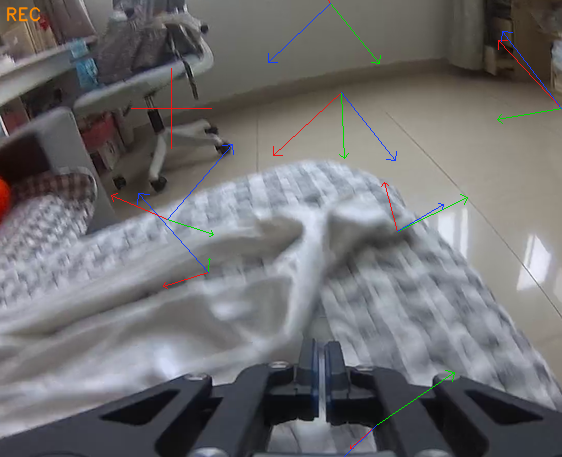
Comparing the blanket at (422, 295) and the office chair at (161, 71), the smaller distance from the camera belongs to the blanket.
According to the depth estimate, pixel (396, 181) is 115 centimetres from the camera.
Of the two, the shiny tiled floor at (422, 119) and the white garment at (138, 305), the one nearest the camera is the white garment.
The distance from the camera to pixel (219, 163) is 159 centimetres.
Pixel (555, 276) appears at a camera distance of 68 centimetres.
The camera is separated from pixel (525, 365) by 18 centimetres.
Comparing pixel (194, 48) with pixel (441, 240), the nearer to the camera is pixel (441, 240).
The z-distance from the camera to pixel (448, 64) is 206 centimetres.
